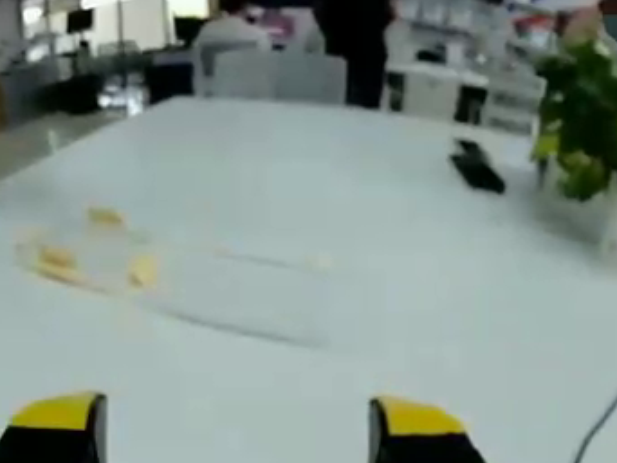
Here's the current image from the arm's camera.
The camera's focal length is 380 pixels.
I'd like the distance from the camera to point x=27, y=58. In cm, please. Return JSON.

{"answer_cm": 401.4}

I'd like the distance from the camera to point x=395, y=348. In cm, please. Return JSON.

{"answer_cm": 31.9}

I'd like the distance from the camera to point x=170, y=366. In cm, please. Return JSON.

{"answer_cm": 27.8}

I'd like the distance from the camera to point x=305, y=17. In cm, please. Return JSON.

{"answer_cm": 297.4}

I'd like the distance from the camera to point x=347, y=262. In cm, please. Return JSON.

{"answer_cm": 42.5}

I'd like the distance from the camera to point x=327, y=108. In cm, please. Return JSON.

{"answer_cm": 108.3}

